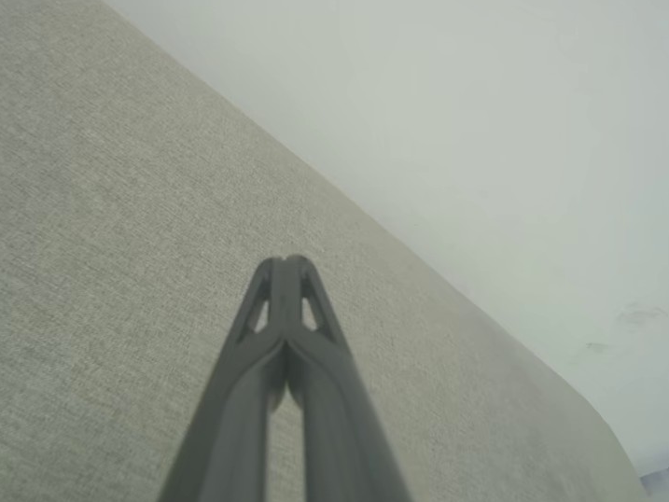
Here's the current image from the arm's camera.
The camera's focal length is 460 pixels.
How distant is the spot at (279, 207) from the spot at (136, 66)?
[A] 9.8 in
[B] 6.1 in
[B] 6.1 in
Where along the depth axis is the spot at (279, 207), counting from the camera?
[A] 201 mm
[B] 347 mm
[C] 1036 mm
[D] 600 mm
[B] 347 mm
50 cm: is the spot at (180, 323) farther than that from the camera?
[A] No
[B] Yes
[A] No
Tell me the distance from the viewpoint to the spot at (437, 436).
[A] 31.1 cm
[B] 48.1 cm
[A] 31.1 cm
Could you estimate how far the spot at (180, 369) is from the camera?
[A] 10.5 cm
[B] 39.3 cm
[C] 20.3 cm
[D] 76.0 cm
[C] 20.3 cm
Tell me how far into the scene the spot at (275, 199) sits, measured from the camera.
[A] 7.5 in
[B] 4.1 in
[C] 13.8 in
[C] 13.8 in
